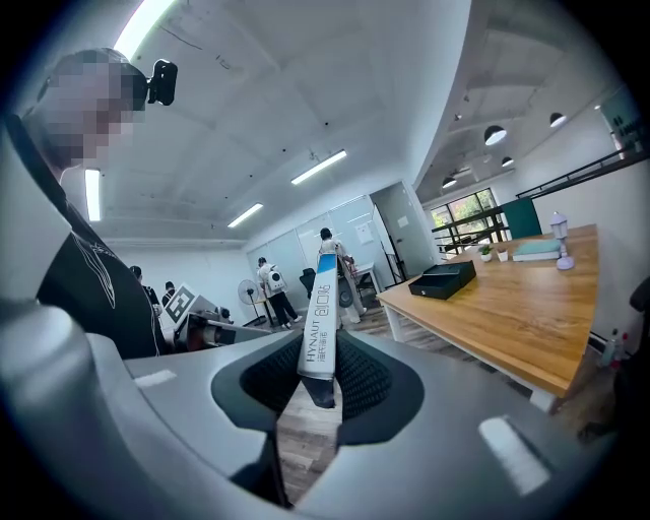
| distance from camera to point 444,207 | 5.7 m |
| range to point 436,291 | 0.6 m |
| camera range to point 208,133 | 1.8 m |
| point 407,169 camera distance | 3.1 m |
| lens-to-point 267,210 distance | 4.7 m |
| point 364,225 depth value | 3.7 m |
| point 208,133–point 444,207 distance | 8.3 m |
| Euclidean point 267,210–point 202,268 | 2.7 m |
